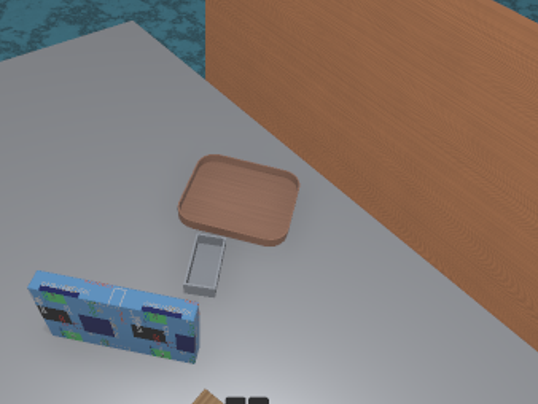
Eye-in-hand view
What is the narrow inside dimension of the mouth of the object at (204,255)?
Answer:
1 in
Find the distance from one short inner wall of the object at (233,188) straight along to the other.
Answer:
5 in
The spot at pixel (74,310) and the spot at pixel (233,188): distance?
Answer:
10 in
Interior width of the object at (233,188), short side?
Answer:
5 in
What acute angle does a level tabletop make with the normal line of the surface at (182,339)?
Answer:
0 deg
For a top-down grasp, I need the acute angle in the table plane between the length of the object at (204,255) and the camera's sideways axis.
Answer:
84 deg
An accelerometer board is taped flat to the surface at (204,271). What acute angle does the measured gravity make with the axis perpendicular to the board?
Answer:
0 deg
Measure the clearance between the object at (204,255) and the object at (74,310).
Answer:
2 in
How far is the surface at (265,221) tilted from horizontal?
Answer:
0 deg
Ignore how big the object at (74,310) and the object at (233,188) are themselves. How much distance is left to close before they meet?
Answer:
6 in
